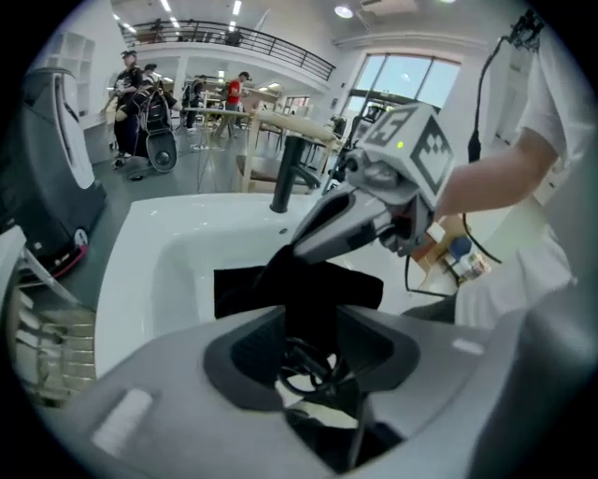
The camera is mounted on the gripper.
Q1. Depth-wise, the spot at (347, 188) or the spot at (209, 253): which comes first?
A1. the spot at (347, 188)

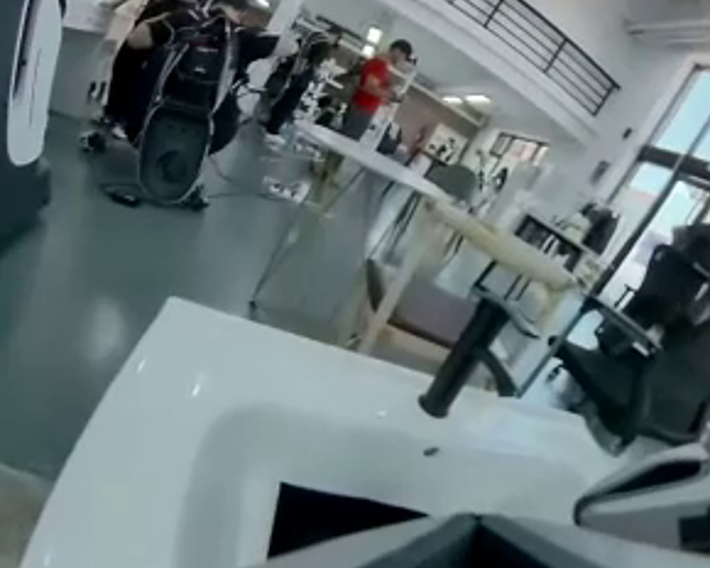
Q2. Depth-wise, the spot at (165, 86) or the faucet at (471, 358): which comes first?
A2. the faucet at (471, 358)

